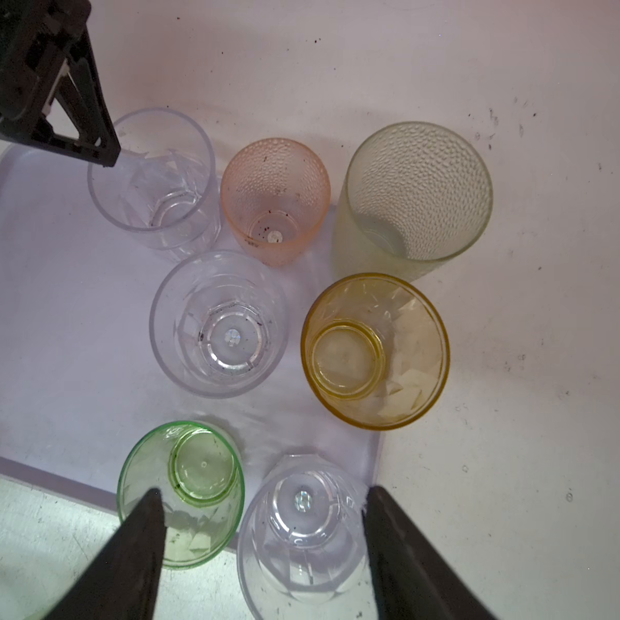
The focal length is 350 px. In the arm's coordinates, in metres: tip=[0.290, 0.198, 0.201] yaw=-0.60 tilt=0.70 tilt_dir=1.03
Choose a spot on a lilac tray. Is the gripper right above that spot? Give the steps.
Lilac tray: pixel (39, 388)
Spot straight below the gripper: (266, 435)
Gap right in the image: about -0.188 m
Gap up in the image: about 0.035 m
Image right, in the arm's axes = (cos(yaw), sin(yaw)) = (cos(-0.60), sin(-0.60)) = (0.825, -0.565)
Image up, in the arm's axes = (-sin(yaw), cos(yaw)) = (0.565, 0.825)
Move = gap right * image right + gap up * image up = -0.188 * (0.825, -0.565) + 0.035 * (0.565, 0.825) = (-0.135, 0.135) m
Goal = tip + move = (0.290, 0.198) + (-0.135, 0.135) = (0.155, 0.333) m
Length of the move = sqrt((-0.135)^2 + 0.135^2) = 0.191 m
Lined up (within 0.02 m)? 0.191 >= 0.02, so no
